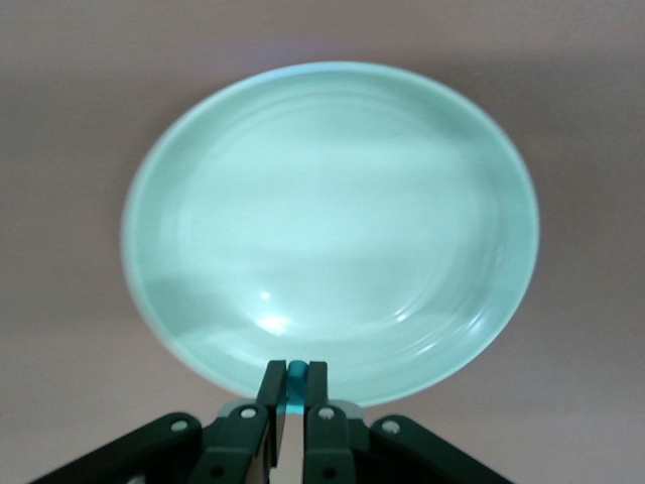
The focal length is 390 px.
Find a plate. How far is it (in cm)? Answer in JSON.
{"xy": [335, 212], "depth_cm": 19.9}
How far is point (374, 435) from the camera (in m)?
0.108
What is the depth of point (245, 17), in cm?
15.7
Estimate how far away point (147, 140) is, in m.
0.182
